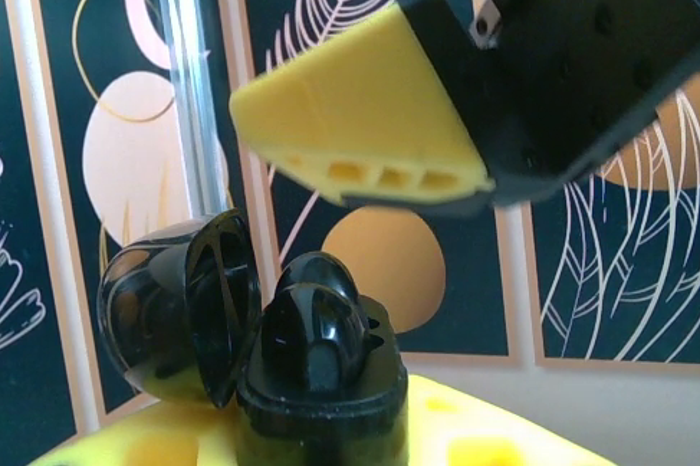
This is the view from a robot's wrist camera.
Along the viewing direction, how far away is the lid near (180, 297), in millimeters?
70 mm
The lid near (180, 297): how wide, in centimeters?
2.3 cm
